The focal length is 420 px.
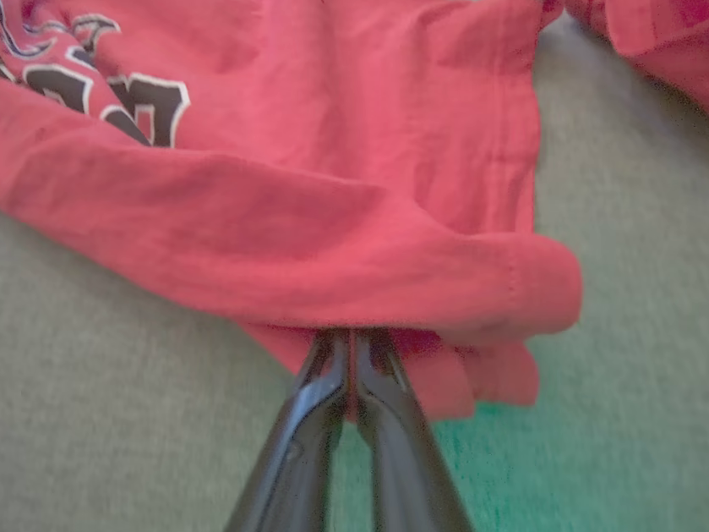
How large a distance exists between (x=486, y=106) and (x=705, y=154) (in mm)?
83

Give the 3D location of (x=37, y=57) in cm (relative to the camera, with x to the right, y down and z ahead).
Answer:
(-14.0, -9.3, 18.2)

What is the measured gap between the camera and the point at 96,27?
8.03 inches

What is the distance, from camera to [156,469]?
4.44 inches

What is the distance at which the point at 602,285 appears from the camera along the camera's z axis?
12.9 cm

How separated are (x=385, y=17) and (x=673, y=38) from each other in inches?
4.75

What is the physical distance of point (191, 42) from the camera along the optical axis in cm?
19.3

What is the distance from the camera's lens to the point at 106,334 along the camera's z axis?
5.25 inches

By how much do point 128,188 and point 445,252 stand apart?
0.09 metres

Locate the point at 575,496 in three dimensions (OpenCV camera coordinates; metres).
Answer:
(0.056, 0.058, 0.102)

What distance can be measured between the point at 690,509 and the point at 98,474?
0.16m

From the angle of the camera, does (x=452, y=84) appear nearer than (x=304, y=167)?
No

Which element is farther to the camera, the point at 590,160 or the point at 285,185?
the point at 590,160

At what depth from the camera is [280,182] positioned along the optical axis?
0.11 m

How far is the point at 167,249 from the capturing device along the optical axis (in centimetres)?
11.9

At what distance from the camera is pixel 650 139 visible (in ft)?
0.53

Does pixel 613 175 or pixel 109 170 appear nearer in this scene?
pixel 109 170
